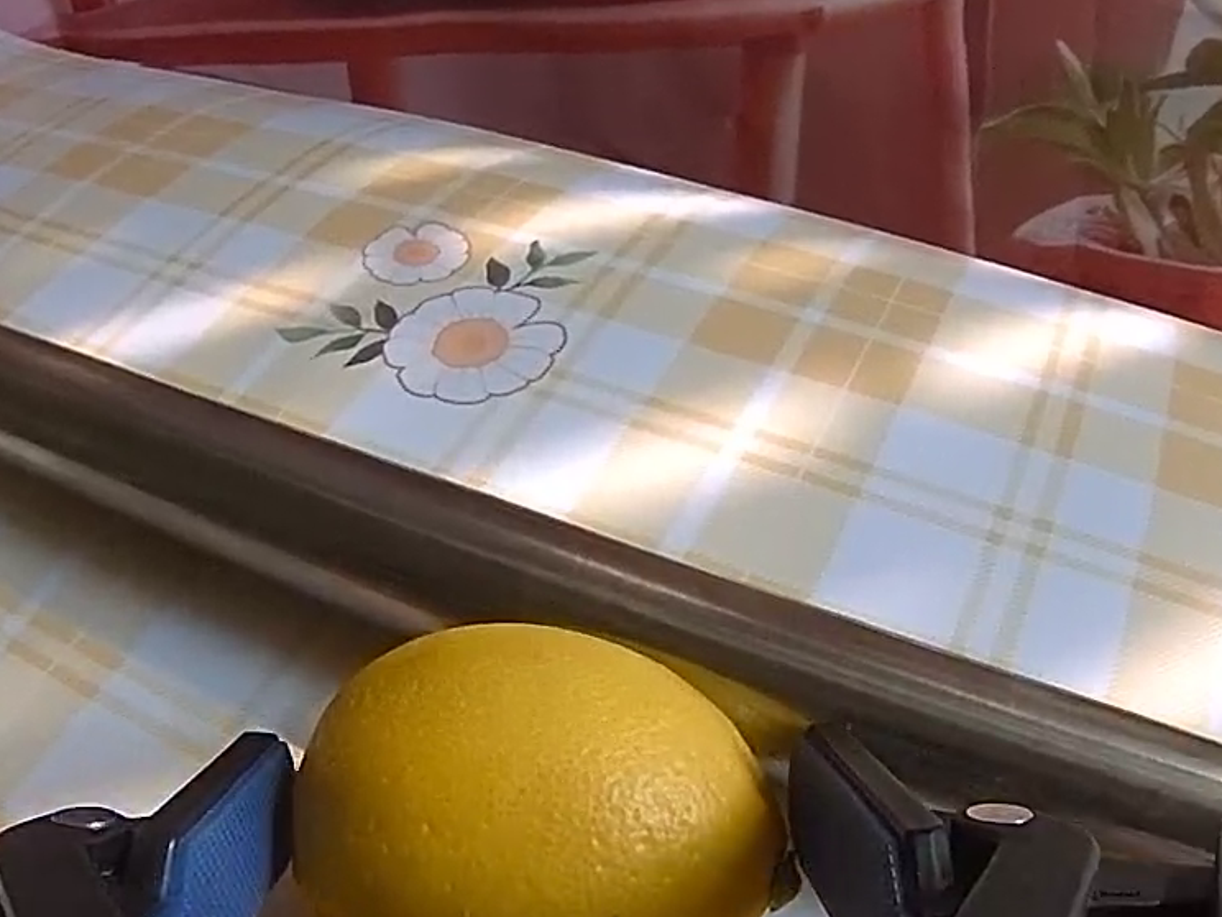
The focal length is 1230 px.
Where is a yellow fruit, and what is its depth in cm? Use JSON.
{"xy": [532, 840], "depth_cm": 11.8}
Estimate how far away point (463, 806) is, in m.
0.120
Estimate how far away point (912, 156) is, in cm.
57.0
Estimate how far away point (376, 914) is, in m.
0.121
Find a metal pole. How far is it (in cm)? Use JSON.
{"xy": [268, 483], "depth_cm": 20.4}
